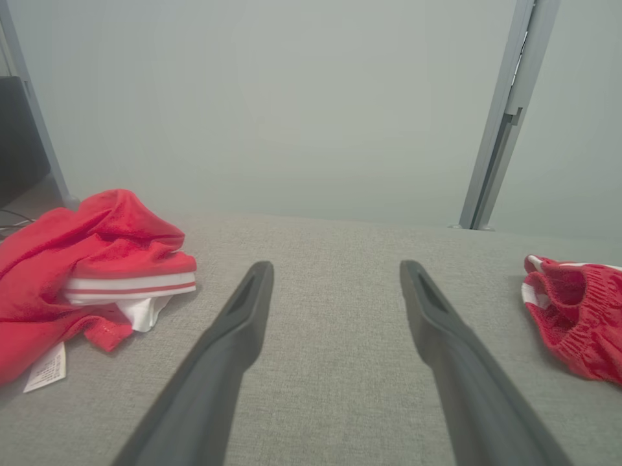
The camera is separated from the surface at 470,182 by 657 millimeters.
Measured from the camera, the surface at 85,20 is 611 millimeters away.
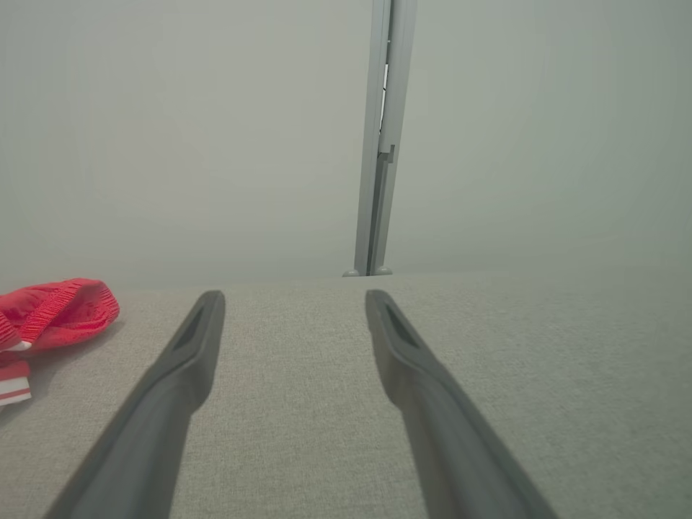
The camera is separated from the surface at 37,342 by 252 millimeters.
Measured from the camera, the surface at 626,302 is 452 millimeters away.
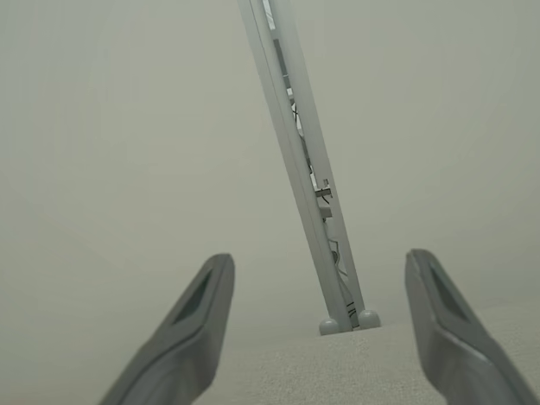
The camera is separated from the surface at 16,374 by 977 millimeters.
Measured from the camera, the surface at 211,48 is 693 millimeters away.
